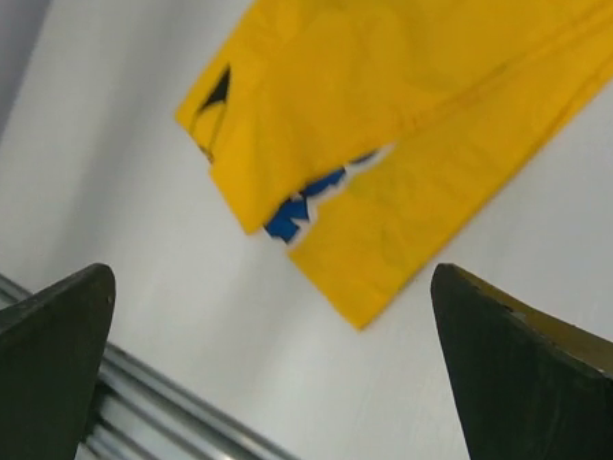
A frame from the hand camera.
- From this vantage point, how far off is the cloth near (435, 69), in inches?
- around 16.8 inches
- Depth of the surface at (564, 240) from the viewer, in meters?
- around 0.370 meters
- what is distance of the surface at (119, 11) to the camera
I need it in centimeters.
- around 62.1 centimeters
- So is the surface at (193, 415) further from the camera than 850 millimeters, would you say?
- nope
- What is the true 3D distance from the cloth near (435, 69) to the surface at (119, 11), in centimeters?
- around 40.5 centimeters
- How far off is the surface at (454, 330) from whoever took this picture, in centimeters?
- around 13.4 centimeters
